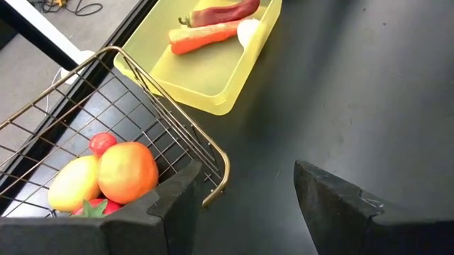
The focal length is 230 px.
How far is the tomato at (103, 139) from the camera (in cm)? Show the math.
Actual span ~ 3.3 cm
Edge pixels: (91, 150), (111, 134)
Apparent span = sqrt((111 - 91)**2 + (150 - 134)**2) = 26 px
Depth = focal length * actual span / apparent span = 230 * 3.3 / 26 = 29.2 cm
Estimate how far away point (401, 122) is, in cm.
29.5
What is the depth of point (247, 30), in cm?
36.0
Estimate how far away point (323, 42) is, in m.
0.37
